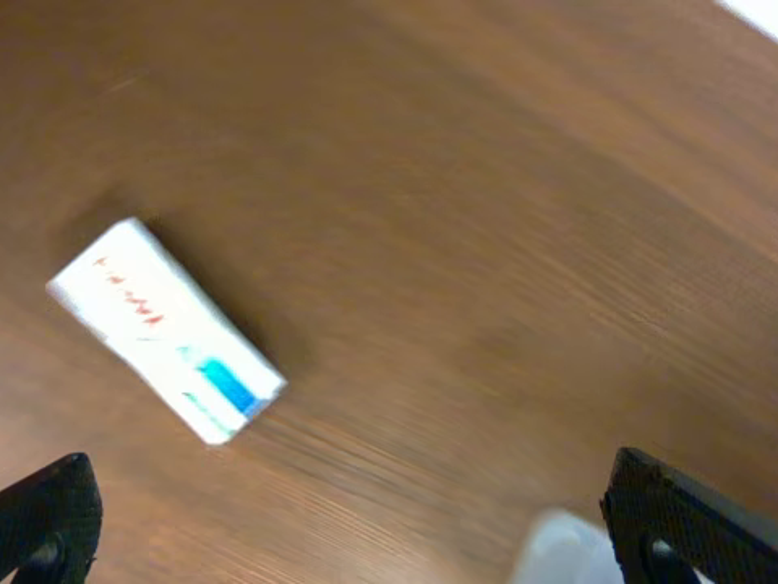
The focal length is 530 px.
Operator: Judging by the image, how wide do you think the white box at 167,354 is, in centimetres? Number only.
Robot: 5.3
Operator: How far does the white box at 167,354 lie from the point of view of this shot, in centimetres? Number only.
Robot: 27.7
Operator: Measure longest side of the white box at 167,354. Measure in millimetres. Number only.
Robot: 125
